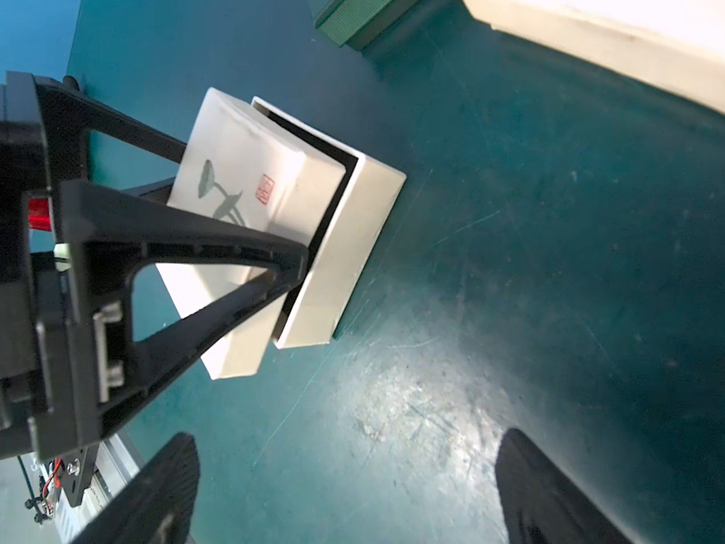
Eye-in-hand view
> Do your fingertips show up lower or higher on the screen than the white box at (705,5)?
The fingertips are lower in the photo.
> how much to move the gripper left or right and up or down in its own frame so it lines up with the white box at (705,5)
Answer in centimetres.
Move 8.2 centimetres right and 9.5 centimetres up.
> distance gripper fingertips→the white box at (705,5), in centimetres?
Close to 13.1 centimetres.
